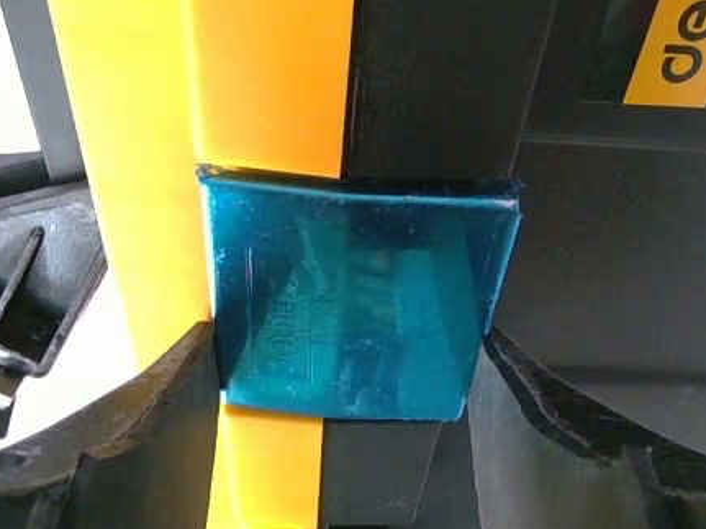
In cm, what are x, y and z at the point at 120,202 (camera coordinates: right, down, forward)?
(-4.4, -1.2, 12.2)

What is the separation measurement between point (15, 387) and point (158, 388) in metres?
0.158

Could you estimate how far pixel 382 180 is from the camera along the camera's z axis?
0.111 m

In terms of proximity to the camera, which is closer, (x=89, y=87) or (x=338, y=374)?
(x=89, y=87)

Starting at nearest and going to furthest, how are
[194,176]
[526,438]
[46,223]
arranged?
1. [526,438]
2. [194,176]
3. [46,223]

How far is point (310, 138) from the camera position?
0.107m

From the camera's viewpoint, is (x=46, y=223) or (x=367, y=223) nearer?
(x=367, y=223)

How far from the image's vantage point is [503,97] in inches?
4.04

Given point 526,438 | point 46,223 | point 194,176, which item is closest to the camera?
point 526,438

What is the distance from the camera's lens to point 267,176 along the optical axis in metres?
0.110

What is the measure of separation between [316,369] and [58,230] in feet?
0.386

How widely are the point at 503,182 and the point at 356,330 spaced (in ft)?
0.131

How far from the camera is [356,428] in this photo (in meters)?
0.152

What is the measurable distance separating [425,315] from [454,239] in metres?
0.018

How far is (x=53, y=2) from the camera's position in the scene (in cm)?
9.9

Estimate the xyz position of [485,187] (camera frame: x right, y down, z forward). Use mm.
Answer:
(23, -13, 110)

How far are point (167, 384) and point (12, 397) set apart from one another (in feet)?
0.513

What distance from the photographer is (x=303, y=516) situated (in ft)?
0.585

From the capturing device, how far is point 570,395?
0.099 metres

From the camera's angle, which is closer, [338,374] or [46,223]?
[338,374]

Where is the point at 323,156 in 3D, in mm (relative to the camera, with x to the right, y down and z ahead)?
(-5, -18, 109)

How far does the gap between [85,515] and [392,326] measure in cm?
7.2

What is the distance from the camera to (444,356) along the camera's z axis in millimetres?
129
